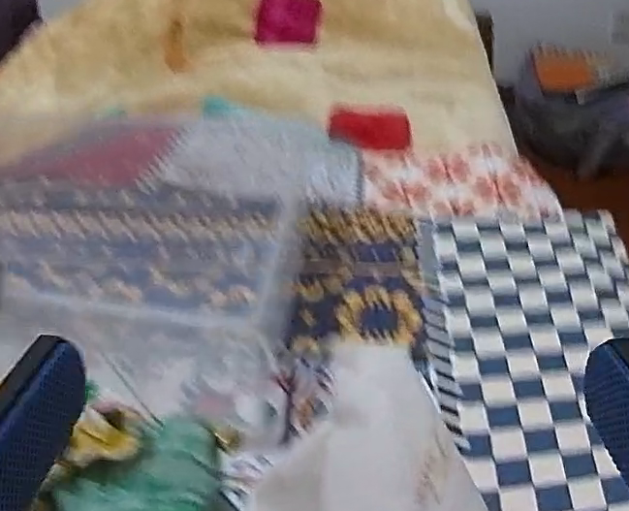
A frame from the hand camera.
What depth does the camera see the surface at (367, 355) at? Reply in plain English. The camera sees the surface at (367, 355) at a depth of 18.9 cm.
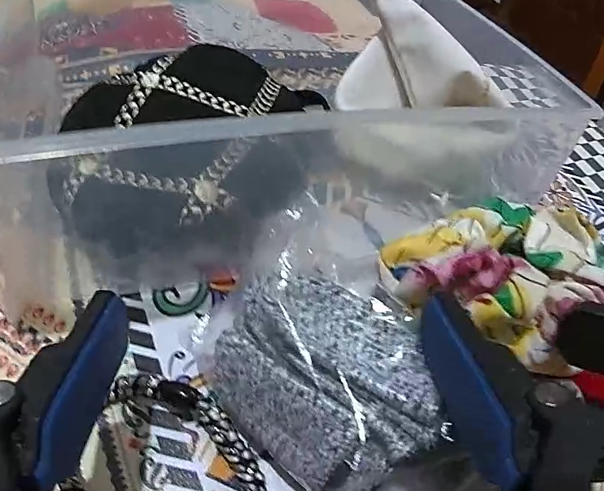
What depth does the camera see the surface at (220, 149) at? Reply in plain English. The camera sees the surface at (220, 149) at a depth of 12.3 cm.
